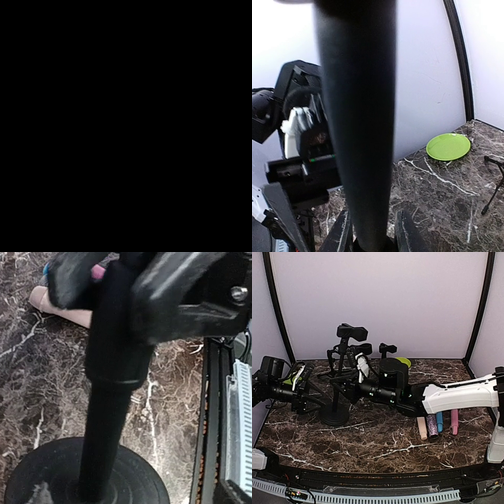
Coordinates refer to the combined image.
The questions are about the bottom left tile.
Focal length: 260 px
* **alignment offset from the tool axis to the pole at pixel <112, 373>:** Left 0.8 centimetres / up 4.5 centimetres.
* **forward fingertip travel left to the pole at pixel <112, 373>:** 1.9 centimetres.
